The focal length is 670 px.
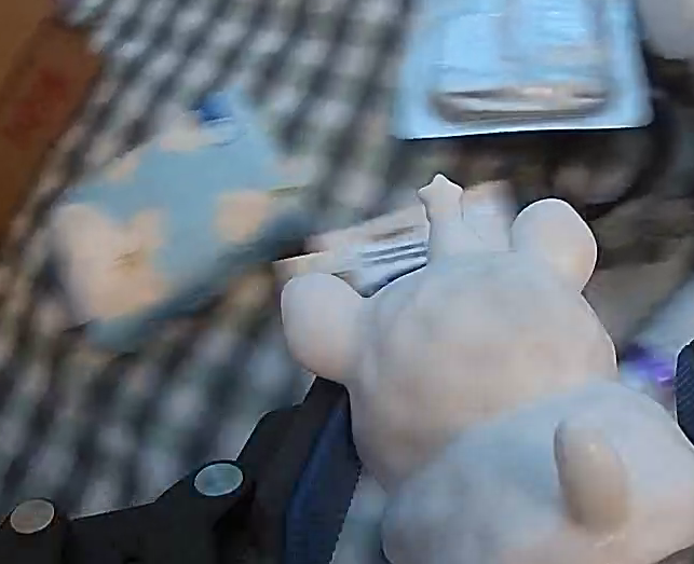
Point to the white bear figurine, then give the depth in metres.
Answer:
(508, 414), 0.084 metres

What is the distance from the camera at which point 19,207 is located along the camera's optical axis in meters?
0.220

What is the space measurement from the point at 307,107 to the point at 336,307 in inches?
4.59

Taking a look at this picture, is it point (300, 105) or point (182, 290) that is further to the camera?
point (300, 105)

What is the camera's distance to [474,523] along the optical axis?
7.5 centimetres

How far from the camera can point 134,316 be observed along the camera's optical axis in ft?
0.582

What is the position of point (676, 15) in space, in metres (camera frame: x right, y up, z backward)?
(0.092, 0.076, -0.161)

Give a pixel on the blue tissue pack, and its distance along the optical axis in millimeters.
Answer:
(173,244), 180 millimeters

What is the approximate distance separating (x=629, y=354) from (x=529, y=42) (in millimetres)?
97

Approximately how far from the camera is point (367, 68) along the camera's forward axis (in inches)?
8.15

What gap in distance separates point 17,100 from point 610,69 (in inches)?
7.57

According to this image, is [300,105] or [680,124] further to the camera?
[300,105]

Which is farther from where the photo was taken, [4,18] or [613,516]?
[4,18]

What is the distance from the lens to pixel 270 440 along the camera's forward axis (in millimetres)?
96

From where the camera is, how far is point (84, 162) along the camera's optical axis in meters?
0.222

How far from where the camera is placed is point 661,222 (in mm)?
159

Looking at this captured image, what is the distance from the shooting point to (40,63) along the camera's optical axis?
20.4 centimetres

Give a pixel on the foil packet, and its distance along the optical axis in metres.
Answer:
[518, 33], 0.186 metres

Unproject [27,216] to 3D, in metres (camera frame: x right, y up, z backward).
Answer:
(-0.116, 0.018, -0.217)
